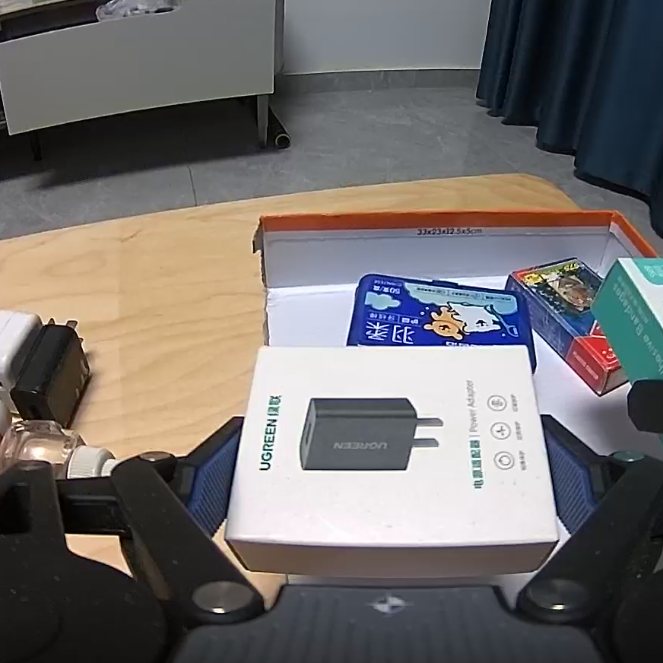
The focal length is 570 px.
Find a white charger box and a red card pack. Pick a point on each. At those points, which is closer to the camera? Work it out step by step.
White charger box: at (391, 448), depth ≈ 12.9 cm
Red card pack: at (568, 312), depth ≈ 30.5 cm
Depths: 12.9 < 30.5
Closer to the camera: white charger box
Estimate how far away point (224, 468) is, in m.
0.12
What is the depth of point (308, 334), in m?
0.30
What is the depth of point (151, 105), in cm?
107.8
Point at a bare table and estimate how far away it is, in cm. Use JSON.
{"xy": [152, 281], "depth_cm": 33.2}
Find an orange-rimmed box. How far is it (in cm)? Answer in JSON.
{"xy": [441, 222], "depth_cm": 32.7}
